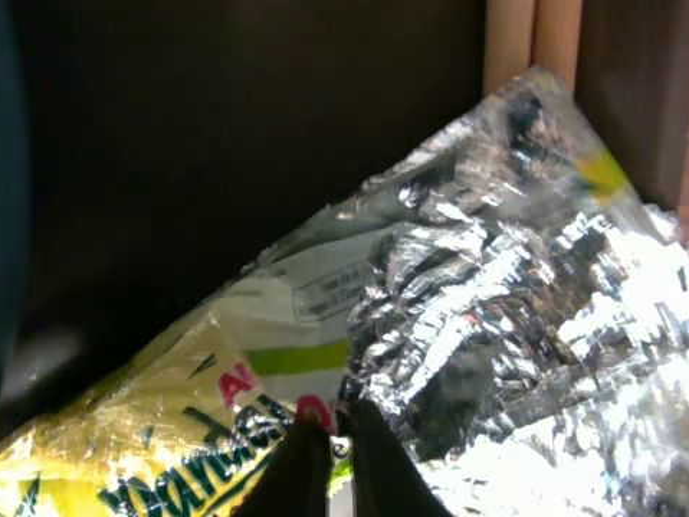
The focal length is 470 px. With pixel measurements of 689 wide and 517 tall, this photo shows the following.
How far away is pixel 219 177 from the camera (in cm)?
8.3

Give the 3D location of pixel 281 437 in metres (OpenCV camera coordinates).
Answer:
(-0.011, 0.032, 0.083)

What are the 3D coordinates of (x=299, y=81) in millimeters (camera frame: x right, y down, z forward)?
(-8, -31, 81)

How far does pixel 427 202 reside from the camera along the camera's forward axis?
82 mm

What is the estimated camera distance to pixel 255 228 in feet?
0.282

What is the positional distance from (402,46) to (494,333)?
2.12 inches

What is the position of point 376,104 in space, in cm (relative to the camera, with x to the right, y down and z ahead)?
(0.6, -2.8, 8.4)

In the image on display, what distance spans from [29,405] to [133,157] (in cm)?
5.2

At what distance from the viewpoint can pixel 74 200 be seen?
80 mm

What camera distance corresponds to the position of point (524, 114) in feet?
0.268

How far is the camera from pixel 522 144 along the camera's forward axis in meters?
0.082

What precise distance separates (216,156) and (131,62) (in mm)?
20

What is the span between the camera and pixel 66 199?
0.079 m

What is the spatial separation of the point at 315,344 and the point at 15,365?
57 mm

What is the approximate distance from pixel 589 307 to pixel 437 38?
0.056 meters

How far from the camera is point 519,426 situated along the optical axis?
8.7 centimetres

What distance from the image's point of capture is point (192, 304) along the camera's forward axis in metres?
0.088

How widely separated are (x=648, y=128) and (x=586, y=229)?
0.102 ft
